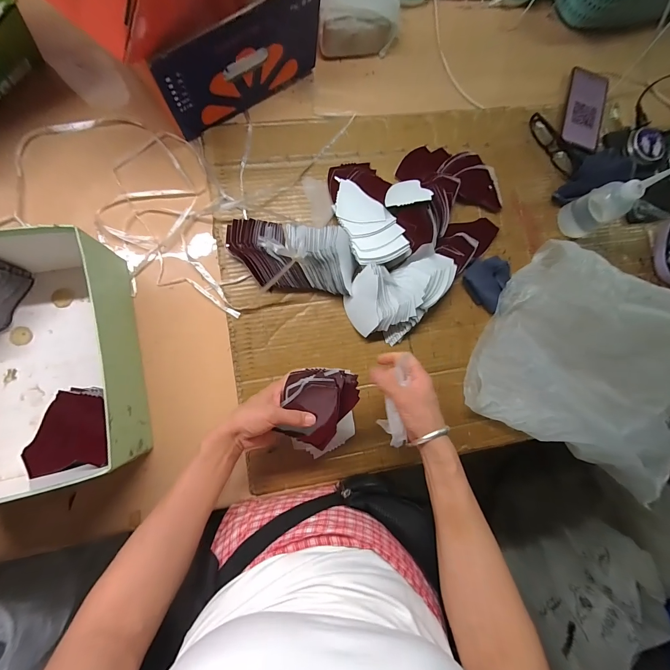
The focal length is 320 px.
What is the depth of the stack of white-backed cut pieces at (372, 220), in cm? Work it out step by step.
Edge pixels: (348, 179), (388, 265)
Real size ≈ 15.2 cm
Size in pixels = sqrt((388 - 348)^2 + (265 - 179)^2) = 95 px
Distance = focal length * real size / size in pixels = 320 * 15.2 / 95 = 51.2 cm
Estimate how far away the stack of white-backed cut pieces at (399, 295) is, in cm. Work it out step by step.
Edge pixels: (434, 251), (356, 331)
Real size ≈ 17.9 cm
Size in pixels = sqrt((434 - 356)^2 + (331 - 251)^2) = 112 px
Distance = focal length * real size / size in pixels = 320 * 17.9 / 112 = 51.1 cm
